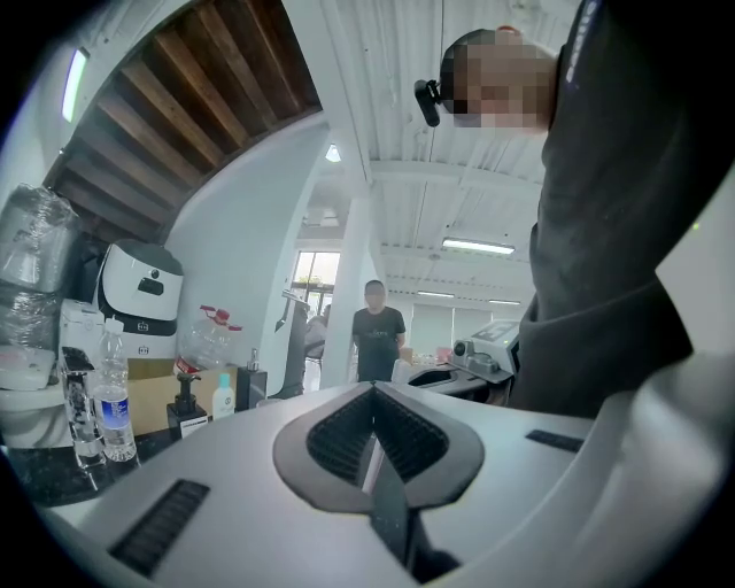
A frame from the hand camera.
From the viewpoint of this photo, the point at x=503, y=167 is four feet away.
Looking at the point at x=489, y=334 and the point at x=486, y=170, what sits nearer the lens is the point at x=489, y=334.
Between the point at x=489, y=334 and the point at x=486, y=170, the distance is seven feet.
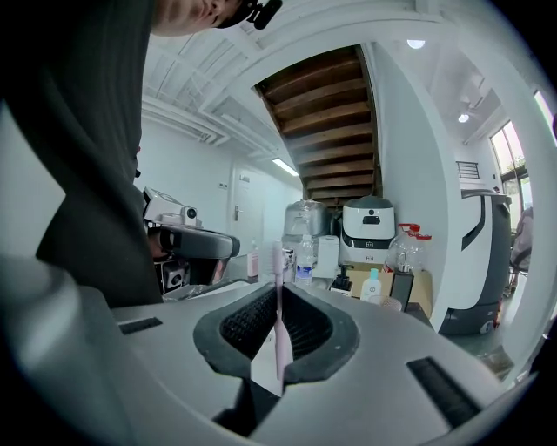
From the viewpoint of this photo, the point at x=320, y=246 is three feet away.
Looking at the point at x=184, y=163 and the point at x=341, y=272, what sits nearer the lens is the point at x=341, y=272.
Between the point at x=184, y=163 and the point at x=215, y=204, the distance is three feet.
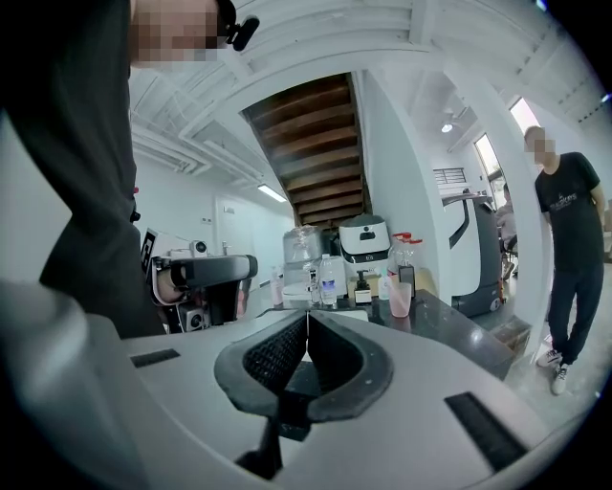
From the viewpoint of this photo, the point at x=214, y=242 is eight feet away.
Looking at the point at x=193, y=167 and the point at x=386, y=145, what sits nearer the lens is the point at x=386, y=145.
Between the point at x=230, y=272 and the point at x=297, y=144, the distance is seven feet.
